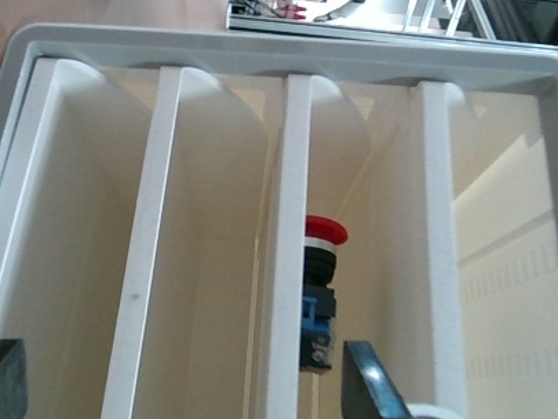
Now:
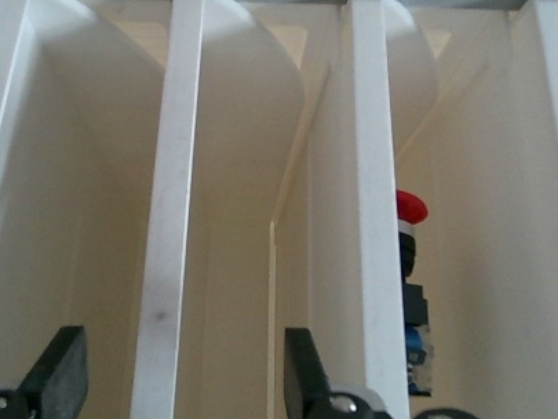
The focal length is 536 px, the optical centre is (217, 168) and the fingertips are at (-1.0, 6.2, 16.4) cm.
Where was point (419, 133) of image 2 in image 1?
[362, 171]
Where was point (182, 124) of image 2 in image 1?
[159, 165]
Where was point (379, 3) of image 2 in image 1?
[309, 80]
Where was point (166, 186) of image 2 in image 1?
[144, 210]
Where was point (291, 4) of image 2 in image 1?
[249, 76]
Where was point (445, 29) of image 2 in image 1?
[369, 97]
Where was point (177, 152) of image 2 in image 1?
[154, 183]
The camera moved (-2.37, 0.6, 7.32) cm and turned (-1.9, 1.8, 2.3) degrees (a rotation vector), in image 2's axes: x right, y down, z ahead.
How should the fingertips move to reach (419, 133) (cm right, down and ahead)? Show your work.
Match in image 1: (362, 171)
Lens distortion: small
Corrected for the turn = (362, 171) rotated by (1.9, -1.8, -2.3) degrees = (344, 148)
Disparity in x = 344 - 419 = -75 px
Pixels from centre = 344 - 217 = 127 px
Depth = (focal length * move right - pixels from centre * move ahead) / disparity = (536 * (-2.37) - 127 * 7.32) / (-75) = (-1270.32 - 929.64) / (-75) = -2199.96 / (-75) = 29.3 cm
Right of the camera = (x - centre x) * depth / focal length = (419 - 217) * 29.3 / 536 = 11.0 cm
Down from the camera = (y - centre y) * depth / focal length = (133 - 168) * 29.3 / 536 = -1.9 cm
Offset = (right, down, depth) - fingertips = (11.0, -1.9, 29.3) - (-1.0, 6.2, 16.4) = (12.0, -8.1, 12.9) cm
Between the fingers? no
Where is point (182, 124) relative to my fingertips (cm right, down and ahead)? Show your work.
Match in image 1: (159, 165)
Lens distortion: small
Corrected for the turn = (159, 165) rotated by (1.9, -1.8, -2.3) degrees = (141, 150)
Disparity in x = 141 - 182 = -41 px
Pixels from centre = 141 - 217 = -76 px
Depth = (focal length * move right - pixels from centre * move ahead) / disparity = (536 * (-2.37) - (-76) * 7.32) / (-41) = (-1270.32 - (-556.32)) / (-41) = -714 / (-41) = 17.4 cm
Right of the camera = (x - centre x) * depth / focal length = (182 - 217) * 17.4 / 536 = -1.1 cm
Down from the camera = (y - centre y) * depth / focal length = (124 - 168) * 17.4 / 536 = -1.4 cm
Offset = (right, down, depth) - fingertips = (-1.1, -1.4, 17.4) - (-1.0, 6.2, 16.4) = (-0.1, -7.6, 1.0) cm
Between the fingers? no
